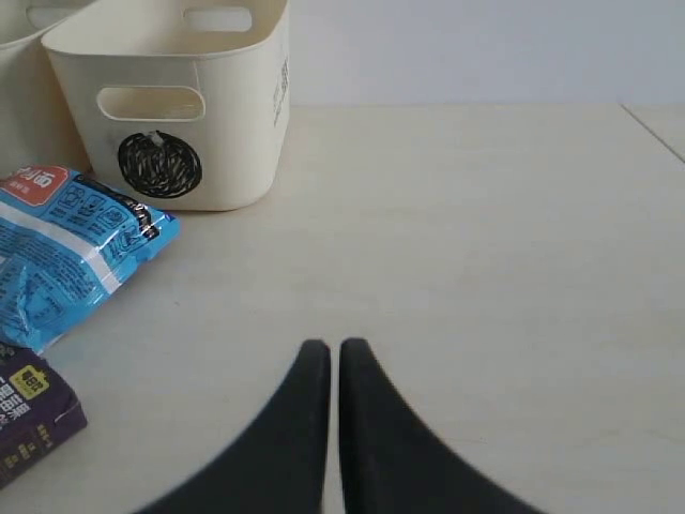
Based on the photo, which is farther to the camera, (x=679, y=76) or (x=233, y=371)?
(x=679, y=76)

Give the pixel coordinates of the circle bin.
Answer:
(172, 106)

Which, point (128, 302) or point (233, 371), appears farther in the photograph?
point (128, 302)

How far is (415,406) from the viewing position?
1.011ft

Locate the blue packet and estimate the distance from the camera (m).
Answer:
[64, 251], 0.351 m

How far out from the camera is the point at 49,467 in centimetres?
28.1

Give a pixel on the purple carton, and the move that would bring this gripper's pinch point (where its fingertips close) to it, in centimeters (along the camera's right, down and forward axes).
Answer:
[32, 413], offset (-15.9, 6.1, 15.6)

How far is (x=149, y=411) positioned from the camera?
12.12 inches

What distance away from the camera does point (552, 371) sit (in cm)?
32.8

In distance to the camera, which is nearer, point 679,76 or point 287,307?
point 287,307

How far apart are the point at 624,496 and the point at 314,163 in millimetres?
388

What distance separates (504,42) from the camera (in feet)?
2.025

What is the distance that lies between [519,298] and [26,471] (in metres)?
0.320

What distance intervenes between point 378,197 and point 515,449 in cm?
26.2

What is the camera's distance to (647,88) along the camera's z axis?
649 millimetres

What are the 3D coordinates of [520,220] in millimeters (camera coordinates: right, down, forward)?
(157, -12, 460)

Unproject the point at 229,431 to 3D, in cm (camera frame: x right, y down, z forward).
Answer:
(-6.2, 11.0, 29.7)

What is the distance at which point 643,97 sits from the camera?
65.7cm

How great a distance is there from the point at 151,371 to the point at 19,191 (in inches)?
7.00

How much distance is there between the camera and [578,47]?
2.035 ft
